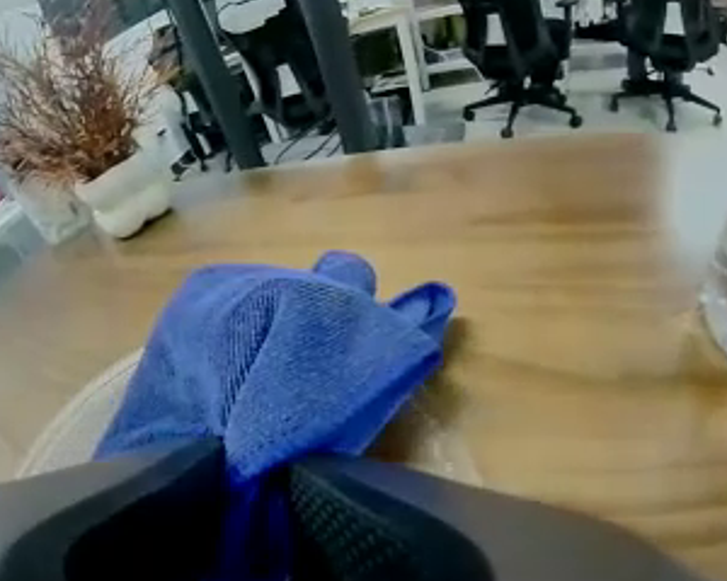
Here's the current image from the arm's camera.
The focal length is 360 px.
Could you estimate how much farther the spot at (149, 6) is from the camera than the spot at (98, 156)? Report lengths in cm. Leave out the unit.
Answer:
19.9
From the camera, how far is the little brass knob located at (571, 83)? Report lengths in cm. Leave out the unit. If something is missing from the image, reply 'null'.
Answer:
null
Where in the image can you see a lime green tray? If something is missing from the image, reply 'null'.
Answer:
null
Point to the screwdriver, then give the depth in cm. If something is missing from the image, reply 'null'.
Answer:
null
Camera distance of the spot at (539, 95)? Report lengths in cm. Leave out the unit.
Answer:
202.6
